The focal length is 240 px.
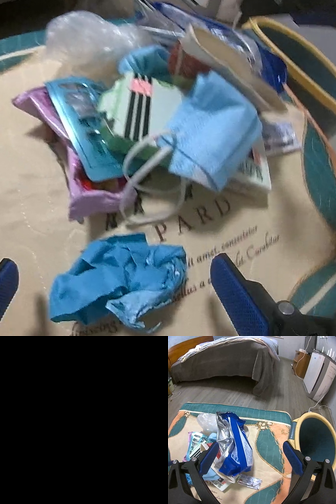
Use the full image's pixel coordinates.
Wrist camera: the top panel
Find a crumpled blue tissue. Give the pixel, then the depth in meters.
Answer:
[121,282], 0.098 meters

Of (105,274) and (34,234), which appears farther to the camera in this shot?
(34,234)

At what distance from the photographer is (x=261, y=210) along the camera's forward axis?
182 millimetres

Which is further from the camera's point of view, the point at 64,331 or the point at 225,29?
the point at 225,29

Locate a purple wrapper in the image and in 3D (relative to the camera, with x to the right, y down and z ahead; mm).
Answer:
(84, 191), at (-45, 13, 123)

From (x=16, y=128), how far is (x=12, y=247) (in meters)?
0.096

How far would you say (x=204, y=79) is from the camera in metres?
0.146

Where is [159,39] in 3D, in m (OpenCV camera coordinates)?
(-0.002, -0.112, 0.188)

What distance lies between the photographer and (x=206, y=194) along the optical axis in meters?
0.176

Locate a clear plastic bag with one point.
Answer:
[84,35]

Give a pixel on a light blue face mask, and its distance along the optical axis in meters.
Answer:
(212, 132), 0.139 meters

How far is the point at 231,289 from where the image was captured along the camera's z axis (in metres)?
0.092

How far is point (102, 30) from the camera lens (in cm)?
18.5

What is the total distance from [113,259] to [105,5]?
102.6 cm

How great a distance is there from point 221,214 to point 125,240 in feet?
0.257

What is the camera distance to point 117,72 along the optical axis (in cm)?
19.0

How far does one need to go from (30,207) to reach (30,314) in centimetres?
6.9

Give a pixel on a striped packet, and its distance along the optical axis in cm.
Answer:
(143, 106), 15.3 cm

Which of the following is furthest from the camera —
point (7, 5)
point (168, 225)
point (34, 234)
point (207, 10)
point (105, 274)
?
point (207, 10)

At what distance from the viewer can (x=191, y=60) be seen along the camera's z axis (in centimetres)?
15.6

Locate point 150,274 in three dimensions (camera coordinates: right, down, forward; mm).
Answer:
(-7, 52, 110)

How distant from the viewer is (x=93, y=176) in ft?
0.419
